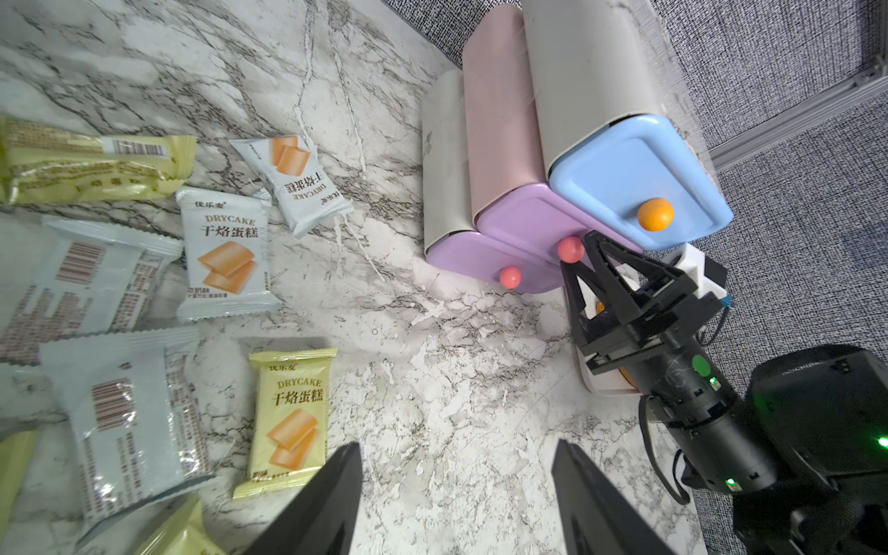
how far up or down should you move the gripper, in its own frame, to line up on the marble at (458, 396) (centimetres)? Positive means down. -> 14
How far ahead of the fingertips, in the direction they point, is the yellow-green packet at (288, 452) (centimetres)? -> 6
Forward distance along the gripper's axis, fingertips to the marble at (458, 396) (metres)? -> 0.16
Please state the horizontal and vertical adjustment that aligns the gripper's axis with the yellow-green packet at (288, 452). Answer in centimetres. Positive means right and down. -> -10, 8
